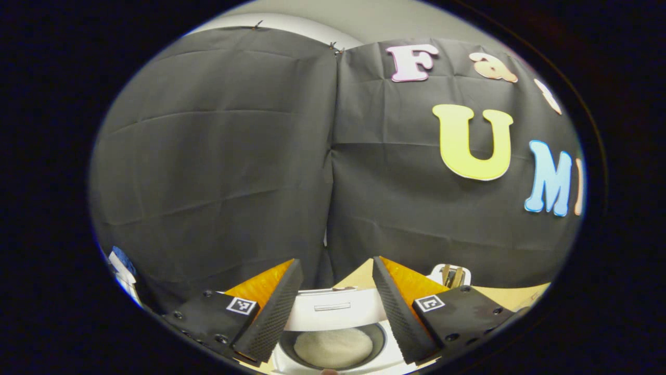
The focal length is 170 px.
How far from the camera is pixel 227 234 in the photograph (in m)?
0.526

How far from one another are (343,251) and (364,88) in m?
0.975

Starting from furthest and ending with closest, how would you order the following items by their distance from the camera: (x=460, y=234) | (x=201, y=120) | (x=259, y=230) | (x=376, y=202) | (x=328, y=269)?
(x=328, y=269)
(x=376, y=202)
(x=259, y=230)
(x=460, y=234)
(x=201, y=120)

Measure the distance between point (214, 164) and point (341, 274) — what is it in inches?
37.37

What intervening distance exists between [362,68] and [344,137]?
18.09 inches

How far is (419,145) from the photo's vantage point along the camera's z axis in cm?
54.8

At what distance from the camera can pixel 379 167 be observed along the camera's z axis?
2.211ft

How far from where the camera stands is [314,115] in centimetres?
67.4

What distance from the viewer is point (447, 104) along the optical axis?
0.440m

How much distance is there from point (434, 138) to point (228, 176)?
2.506 ft

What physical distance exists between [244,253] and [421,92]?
1.052 meters

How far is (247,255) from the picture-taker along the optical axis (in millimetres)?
585

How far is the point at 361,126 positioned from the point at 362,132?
0.032 meters

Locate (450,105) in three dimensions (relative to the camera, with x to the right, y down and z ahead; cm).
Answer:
(44.5, -36.2, 43.2)

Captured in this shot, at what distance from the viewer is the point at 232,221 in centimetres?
53.7

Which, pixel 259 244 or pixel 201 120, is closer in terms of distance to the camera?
pixel 201 120

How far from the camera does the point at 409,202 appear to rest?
60.5 centimetres

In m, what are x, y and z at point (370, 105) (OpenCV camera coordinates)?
(0.170, -0.433, 0.651)

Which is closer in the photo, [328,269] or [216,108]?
[216,108]

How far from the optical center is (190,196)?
413 millimetres

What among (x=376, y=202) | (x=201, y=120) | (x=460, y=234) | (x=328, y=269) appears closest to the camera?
(x=201, y=120)

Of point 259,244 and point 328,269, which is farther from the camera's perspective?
point 328,269

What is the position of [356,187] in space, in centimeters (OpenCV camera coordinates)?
(10.8, -1.3, 76.0)
